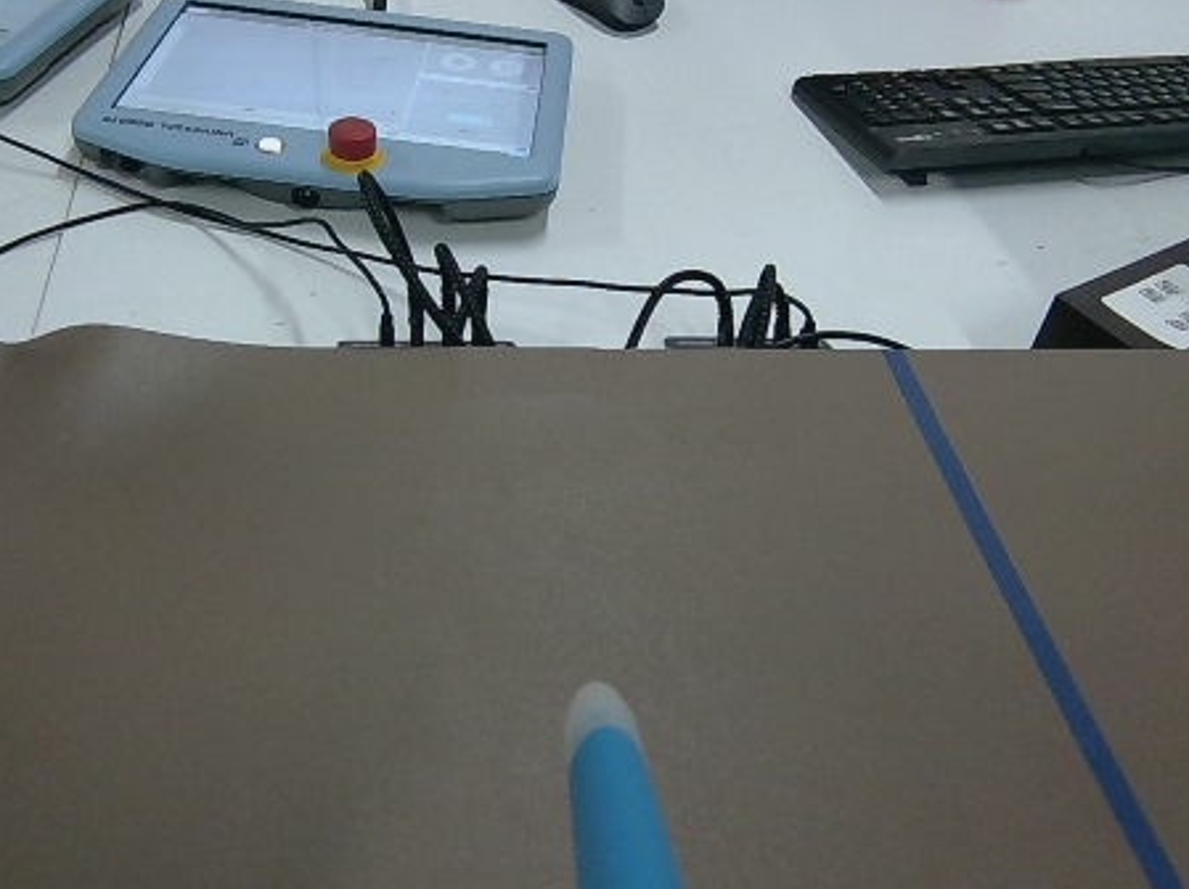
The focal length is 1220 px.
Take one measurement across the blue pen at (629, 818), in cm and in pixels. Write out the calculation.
Actual size ~ 1.5 cm
Opposite edges: (572, 828), (661, 814)
Size in the image = sqrt((661 - 572)**2 + (828 - 814)**2) = 90 px
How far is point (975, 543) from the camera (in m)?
0.45
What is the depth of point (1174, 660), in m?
0.42
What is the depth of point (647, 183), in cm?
82.9
